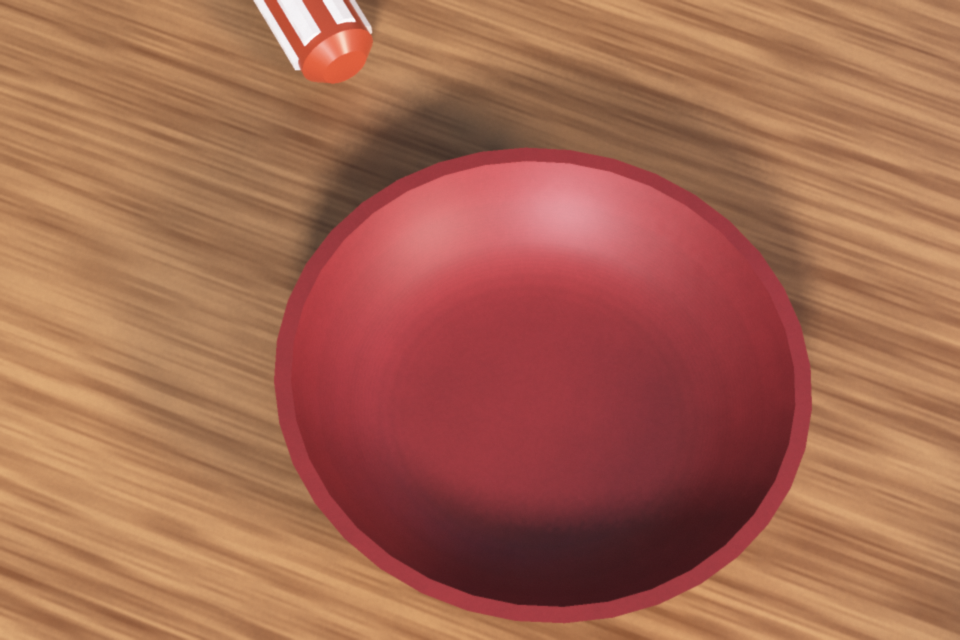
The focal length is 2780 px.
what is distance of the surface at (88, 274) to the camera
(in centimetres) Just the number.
52.0
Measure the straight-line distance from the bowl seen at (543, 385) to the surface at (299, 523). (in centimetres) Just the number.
5.2
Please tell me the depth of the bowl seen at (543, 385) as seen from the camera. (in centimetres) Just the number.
50.9
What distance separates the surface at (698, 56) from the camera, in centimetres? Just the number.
55.2
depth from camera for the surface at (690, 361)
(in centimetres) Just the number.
51.2
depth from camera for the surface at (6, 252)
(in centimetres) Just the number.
52.1
